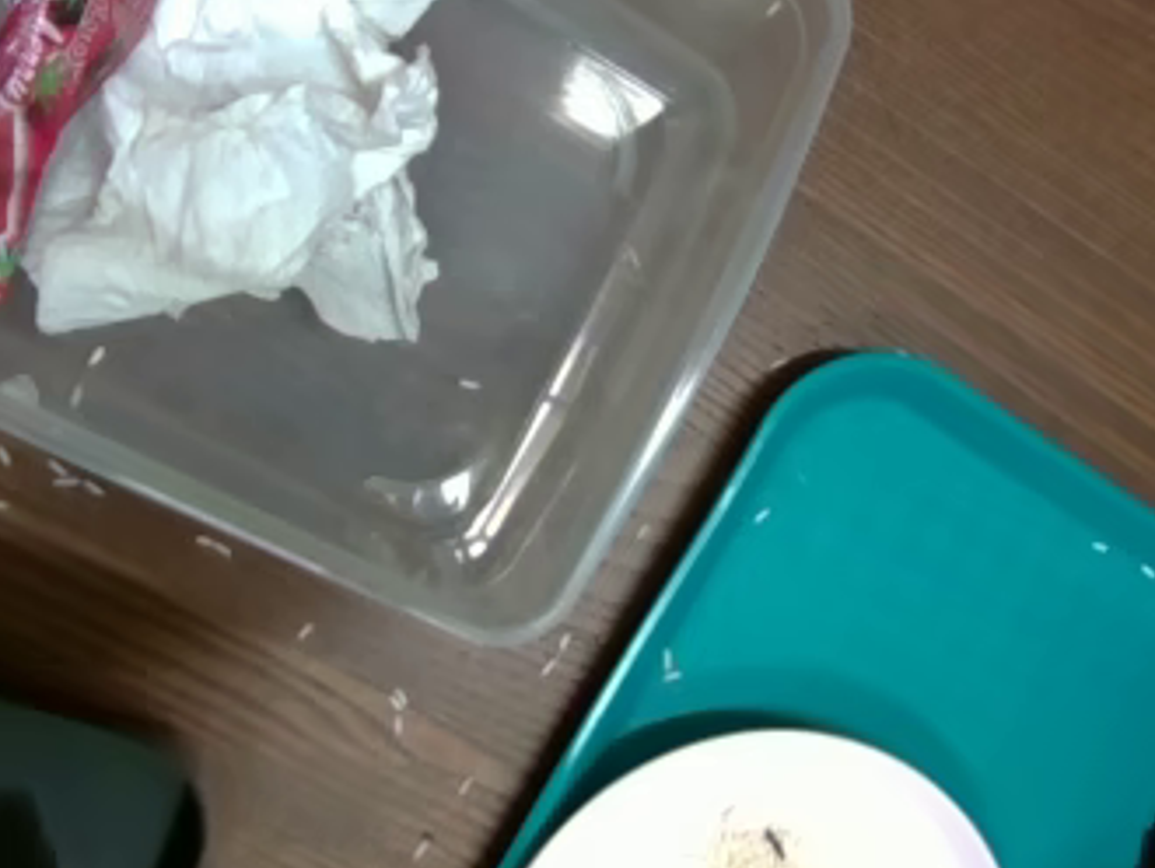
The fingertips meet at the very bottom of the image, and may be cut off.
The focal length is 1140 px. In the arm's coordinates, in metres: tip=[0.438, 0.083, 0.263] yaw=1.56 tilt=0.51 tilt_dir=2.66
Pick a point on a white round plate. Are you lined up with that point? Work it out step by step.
White round plate: pixel (810, 782)
Going straight down, the gripper lands at: (409, 587)
Error right in the picture ≈ 0.139 m
Error up in the picture ≈ -0.079 m
Picture right, in the arm's axes = (cos(yaw), sin(yaw)) = (cos(1.56), sin(1.56)) = (0.011, 1.000)
Picture up, in the arm's axes = (-sin(yaw), cos(yaw)) = (-1.000, 0.011)
Move = error right * picture right + error up * picture up = 0.139 * (0.011, 1.000) + (-0.079) * (-1.000, 0.011) = (0.081, 0.138) m
New position = tip + move = (0.438, 0.083) + (0.081, 0.138) = (0.519, 0.221) m
Distance to move = sqrt(0.081^2 + 0.138^2) = 0.160 m
Lined up (within 0.02 m)? 0.160 >= 0.02, so no
